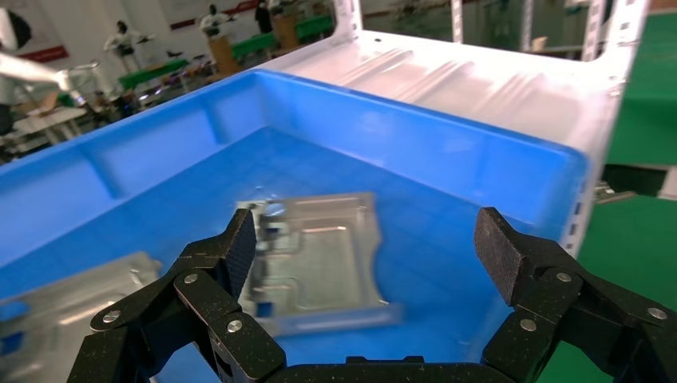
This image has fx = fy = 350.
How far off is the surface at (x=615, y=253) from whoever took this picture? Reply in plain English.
Maybe 55.2 cm.

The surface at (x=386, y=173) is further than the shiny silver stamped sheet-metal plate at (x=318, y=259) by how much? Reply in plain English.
by 8.2 cm

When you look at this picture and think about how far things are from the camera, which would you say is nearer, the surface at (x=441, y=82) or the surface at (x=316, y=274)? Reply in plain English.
The closer one is the surface at (x=316, y=274).

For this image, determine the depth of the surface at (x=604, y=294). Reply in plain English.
I'd estimate 9.7 cm.

